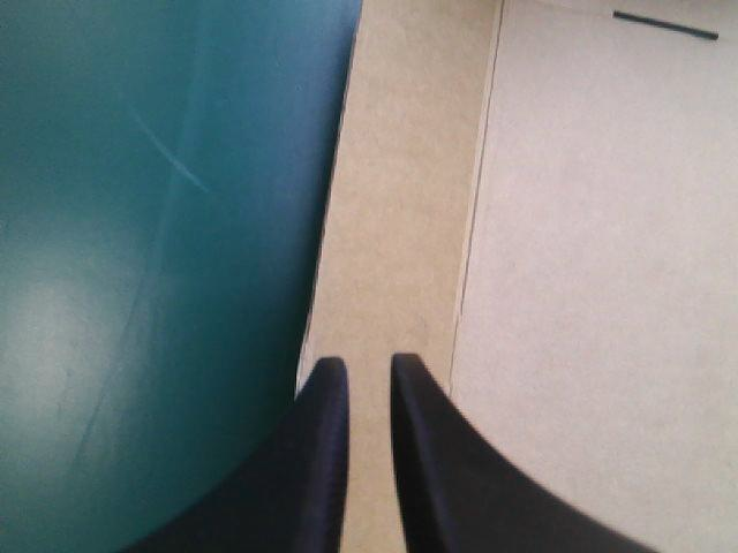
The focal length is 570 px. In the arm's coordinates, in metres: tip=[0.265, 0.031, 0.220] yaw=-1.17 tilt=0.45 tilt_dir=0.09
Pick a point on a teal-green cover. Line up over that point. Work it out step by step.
Teal-green cover: pixel (170, 127)
Spot straight below the gripper: (332, 348)
Gap right in the picture ≈ -0.067 m
Gap up in the picture ≈ 0.098 m
Picture right, in the arm's axes = (cos(yaw), sin(yaw)) = (cos(-1.17), sin(-1.17)) = (0.390, -0.921)
Picture up, in the arm's axes = (-sin(yaw), cos(yaw)) = (0.921, 0.390)
Move = gap right * picture right + gap up * picture up = -0.067 * (0.390, -0.921) + 0.098 * (0.921, 0.390) = (0.064, 0.100) m
Goal = tip + move = (0.265, 0.031) + (0.064, 0.100) = (0.329, 0.131) m
Length of the move = sqrt(0.064^2 + 0.100^2) = 0.119 m
Already lined up (within 0.02 m)? 0.119 >= 0.02, so no
